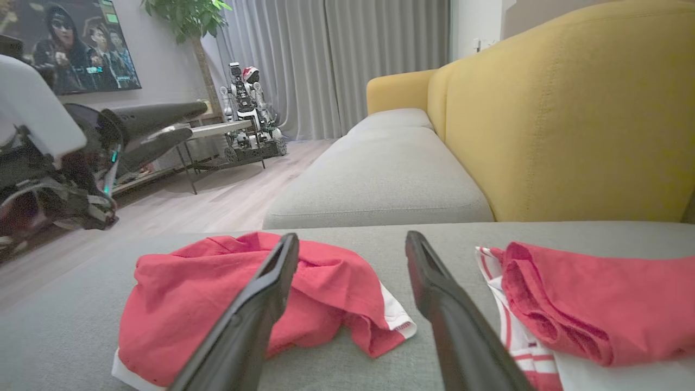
The depth of the yellow backrest at <570, 120> is forty-three centimetres.
The distance from the camera to the spot at pixel <648, 113> is thirty-nine centimetres.
The spot at pixel <599, 370> is at a depth of seventeen centimetres.
